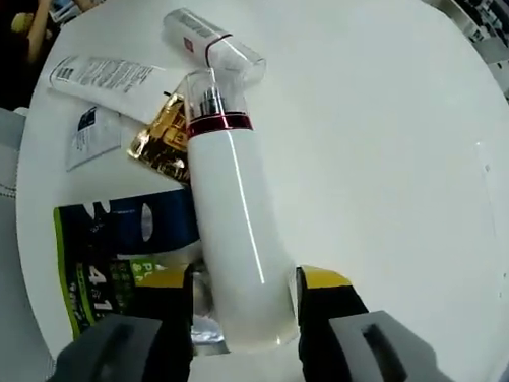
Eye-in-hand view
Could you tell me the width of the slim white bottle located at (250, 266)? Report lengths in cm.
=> 3.9 cm, roughly.
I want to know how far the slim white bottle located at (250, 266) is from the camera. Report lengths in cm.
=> That's 9.2 cm.
